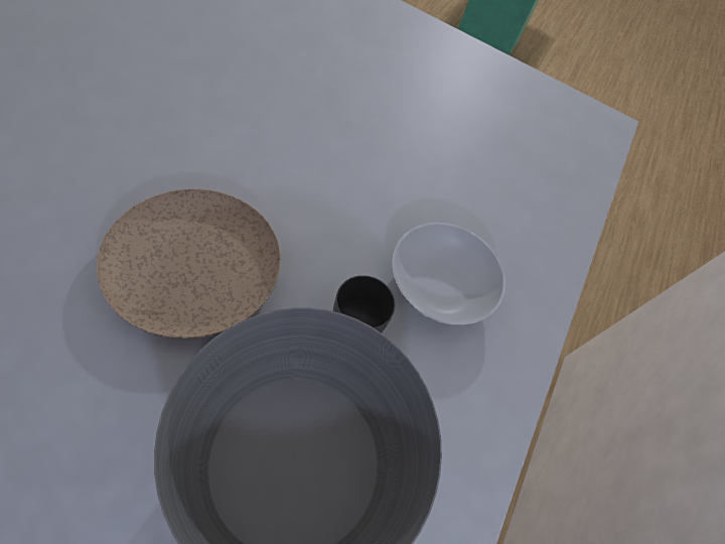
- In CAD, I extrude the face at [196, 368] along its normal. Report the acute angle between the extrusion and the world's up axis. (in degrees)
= 87
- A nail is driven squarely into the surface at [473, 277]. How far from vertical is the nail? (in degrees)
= 31
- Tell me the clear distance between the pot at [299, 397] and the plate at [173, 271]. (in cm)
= 5.3
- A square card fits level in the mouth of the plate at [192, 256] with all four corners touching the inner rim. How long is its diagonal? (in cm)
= 18.3
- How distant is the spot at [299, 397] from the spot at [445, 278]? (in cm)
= 22.7
